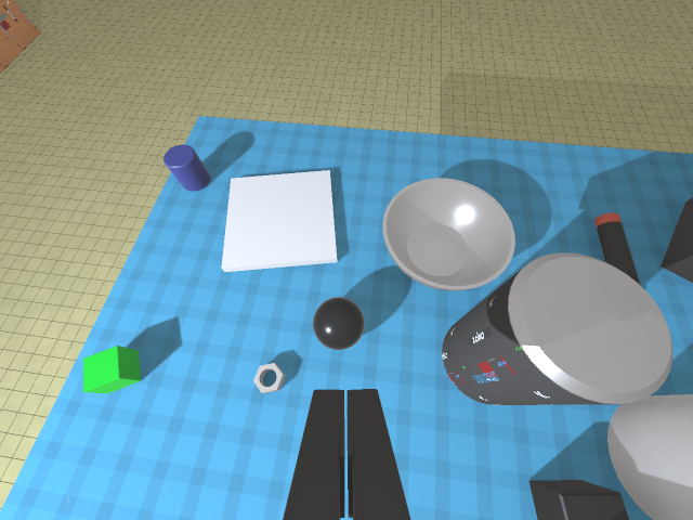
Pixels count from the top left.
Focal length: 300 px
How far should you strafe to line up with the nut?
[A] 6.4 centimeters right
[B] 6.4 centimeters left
[B]
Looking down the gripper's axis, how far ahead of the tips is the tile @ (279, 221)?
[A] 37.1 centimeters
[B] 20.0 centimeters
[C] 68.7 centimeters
[B]
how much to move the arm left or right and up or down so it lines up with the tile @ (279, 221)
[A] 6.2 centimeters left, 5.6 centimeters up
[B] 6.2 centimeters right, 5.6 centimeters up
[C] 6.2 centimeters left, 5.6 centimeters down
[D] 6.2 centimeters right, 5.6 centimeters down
[A]
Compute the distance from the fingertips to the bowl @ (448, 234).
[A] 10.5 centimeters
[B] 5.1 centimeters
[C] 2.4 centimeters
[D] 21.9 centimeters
[D]
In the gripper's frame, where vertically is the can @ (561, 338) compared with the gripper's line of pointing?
1.5 centimeters up
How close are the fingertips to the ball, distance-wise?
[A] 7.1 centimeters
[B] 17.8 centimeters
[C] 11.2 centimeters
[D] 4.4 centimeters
[C]
